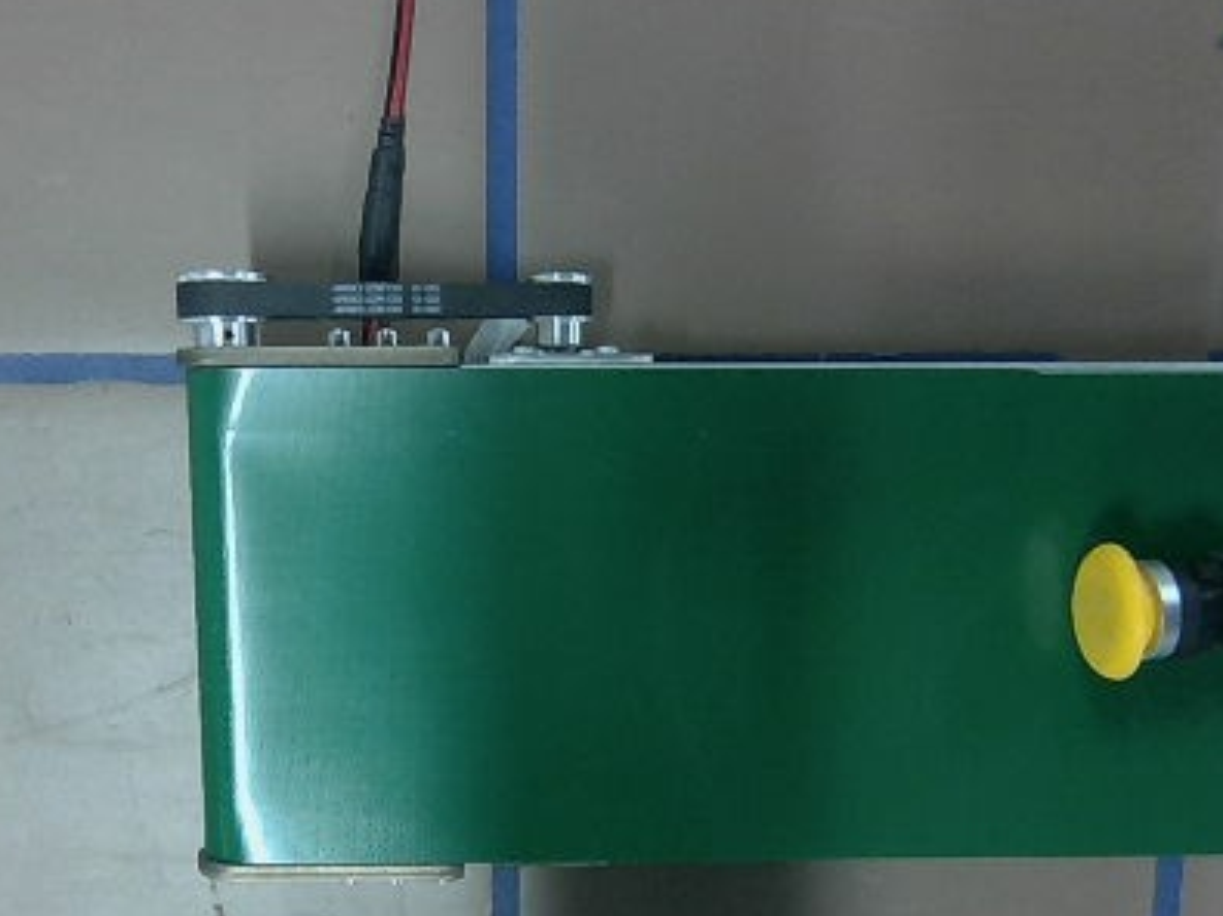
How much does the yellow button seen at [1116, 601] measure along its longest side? 3.8 cm end to end.
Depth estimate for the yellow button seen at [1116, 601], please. It's about 40.9 cm away.
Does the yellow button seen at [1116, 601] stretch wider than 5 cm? no
